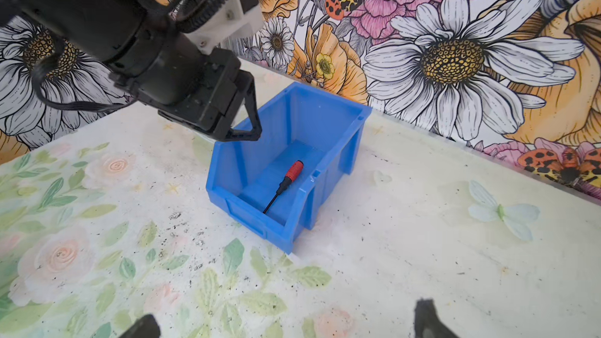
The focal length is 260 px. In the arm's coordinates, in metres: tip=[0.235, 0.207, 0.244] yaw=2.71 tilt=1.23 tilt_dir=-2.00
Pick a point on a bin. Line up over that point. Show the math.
Bin: at (328, 115)
Where the gripper would land: below the image
Error right in the image: about 0.078 m
Error up in the image: about 0.364 m
Image right, in the arm's axes = (cos(yaw), sin(yaw)) = (cos(2.71), sin(2.71)) = (-0.908, 0.418)
Image up, in the arm's axes = (-sin(yaw), cos(yaw)) = (-0.418, -0.908)
Move = error right * image right + error up * image up = 0.078 * (-0.908, 0.418) + 0.364 * (-0.418, -0.908) = (-0.223, -0.298) m
Target = tip + move = (0.235, 0.207) + (-0.223, -0.298) = (0.012, -0.091) m
Distance to move = sqrt((-0.223)^2 + (-0.298)^2) = 0.372 m
Lined up before the move (within 0.02 m)? 0.372 >= 0.02, so no
